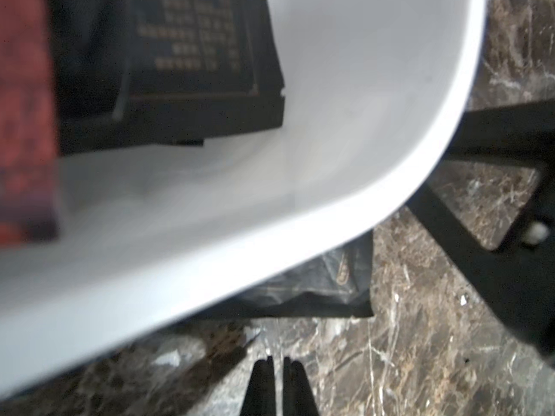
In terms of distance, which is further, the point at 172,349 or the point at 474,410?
the point at 474,410

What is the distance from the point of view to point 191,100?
7.4 centimetres

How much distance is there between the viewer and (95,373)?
8.2 cm

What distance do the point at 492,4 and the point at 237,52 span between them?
209 millimetres

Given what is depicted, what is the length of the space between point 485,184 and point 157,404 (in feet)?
0.708

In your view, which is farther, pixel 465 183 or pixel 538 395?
pixel 538 395

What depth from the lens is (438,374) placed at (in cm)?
16.8

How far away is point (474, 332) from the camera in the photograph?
18.9 cm

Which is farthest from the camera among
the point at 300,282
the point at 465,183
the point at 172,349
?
the point at 465,183

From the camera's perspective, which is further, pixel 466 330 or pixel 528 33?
pixel 528 33

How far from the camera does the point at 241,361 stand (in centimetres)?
10.5

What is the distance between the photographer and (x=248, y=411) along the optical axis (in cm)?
6.9

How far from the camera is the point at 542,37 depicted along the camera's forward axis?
0.231 meters

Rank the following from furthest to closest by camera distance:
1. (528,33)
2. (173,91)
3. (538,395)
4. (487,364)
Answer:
(538,395), (528,33), (487,364), (173,91)

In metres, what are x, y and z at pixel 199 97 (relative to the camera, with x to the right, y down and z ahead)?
(-0.020, -0.026, 0.075)

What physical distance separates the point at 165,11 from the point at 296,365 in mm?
95

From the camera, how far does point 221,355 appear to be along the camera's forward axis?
0.101 metres

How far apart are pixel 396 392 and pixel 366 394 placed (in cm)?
2.4

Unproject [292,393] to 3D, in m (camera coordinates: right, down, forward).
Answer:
(0.004, 0.047, 0.077)

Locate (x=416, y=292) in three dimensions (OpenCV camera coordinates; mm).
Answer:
(76, 43, 155)

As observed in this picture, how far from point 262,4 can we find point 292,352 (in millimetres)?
114

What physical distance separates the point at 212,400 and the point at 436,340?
134 mm

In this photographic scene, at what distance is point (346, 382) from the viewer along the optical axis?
131mm
